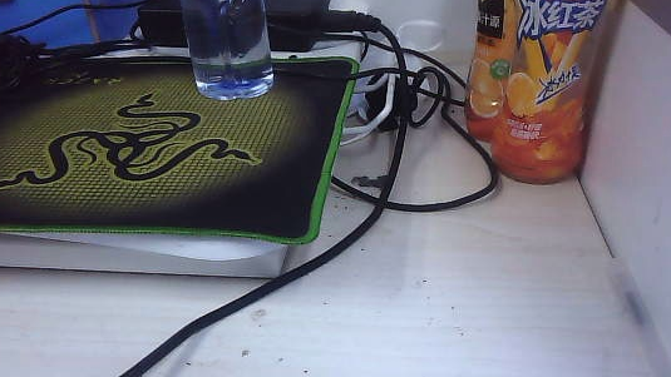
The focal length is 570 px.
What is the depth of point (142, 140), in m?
0.359
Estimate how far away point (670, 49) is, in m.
0.299
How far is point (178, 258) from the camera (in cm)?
29.8
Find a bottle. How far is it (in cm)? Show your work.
Pixel: (230, 31)
Edge pixels: (186, 31), (264, 18)
Span in the image = √((264 - 186)² + (31 - 18)²) = 79 px
Physical span ≈ 5.3 cm
Depth = focal length · physical span / span in the image = 570 · 5.3 / 79 = 38.2 cm
